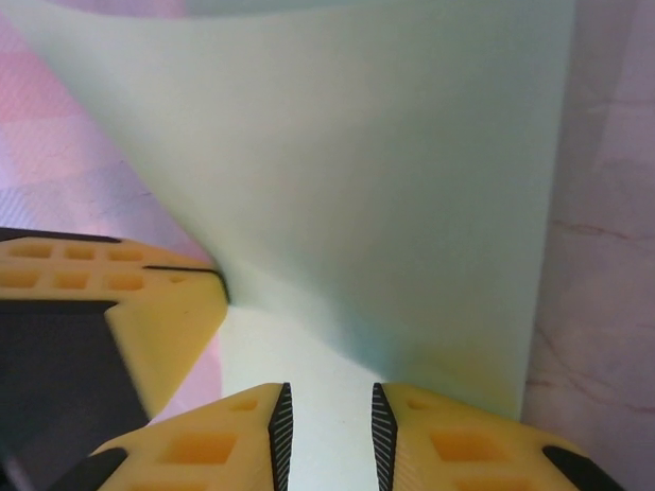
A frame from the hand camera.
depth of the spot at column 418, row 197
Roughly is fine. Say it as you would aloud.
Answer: Seven centimetres
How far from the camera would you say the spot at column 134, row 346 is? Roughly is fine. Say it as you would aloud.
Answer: Ten centimetres
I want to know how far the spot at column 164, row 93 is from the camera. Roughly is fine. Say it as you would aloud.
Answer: Twelve centimetres
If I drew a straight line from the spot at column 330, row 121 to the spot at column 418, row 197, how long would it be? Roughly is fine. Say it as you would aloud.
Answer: Two centimetres
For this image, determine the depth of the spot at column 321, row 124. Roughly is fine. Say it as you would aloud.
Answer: Eight centimetres
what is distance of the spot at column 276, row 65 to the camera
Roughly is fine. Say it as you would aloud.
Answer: Eight centimetres
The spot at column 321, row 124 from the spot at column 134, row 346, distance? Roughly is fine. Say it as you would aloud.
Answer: Seven centimetres
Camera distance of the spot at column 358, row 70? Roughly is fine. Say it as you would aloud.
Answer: Seven centimetres
